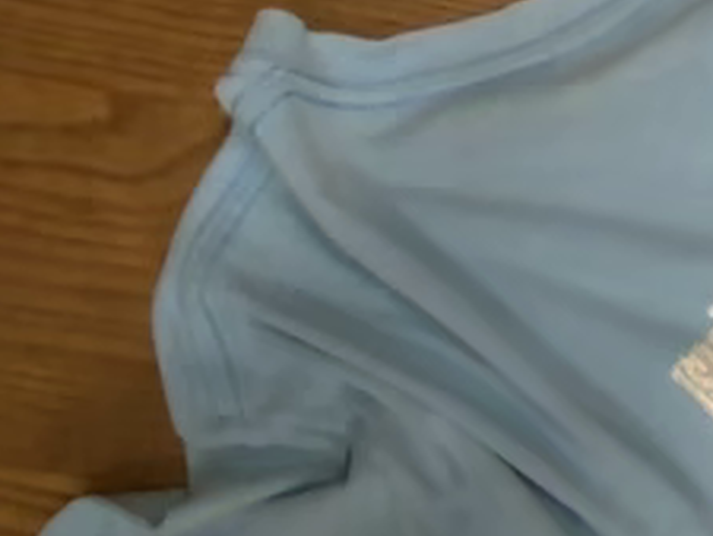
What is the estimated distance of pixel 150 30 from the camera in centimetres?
35.6

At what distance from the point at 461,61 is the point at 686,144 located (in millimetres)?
78

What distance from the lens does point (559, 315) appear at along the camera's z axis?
0.330m

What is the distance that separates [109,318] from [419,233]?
10.2 centimetres

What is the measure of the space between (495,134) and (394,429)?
0.101 m

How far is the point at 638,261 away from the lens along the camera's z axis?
1.079 ft

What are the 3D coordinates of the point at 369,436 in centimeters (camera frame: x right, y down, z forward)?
(0.5, 5.4, 33.6)

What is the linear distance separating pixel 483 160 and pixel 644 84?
0.059 meters

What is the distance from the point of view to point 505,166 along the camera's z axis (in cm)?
33.6

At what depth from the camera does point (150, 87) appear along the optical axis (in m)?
0.355

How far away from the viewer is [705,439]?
1.057 ft

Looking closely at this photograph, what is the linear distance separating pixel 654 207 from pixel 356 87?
103 millimetres

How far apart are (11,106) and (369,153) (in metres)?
0.112

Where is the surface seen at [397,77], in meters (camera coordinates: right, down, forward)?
(0.015, -0.060, 0.341)

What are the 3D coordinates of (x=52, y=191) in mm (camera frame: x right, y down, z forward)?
(-92, -23, 358)

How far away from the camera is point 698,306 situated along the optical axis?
32.5cm

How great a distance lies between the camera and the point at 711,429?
32.2 cm

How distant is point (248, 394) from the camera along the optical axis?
0.342 meters
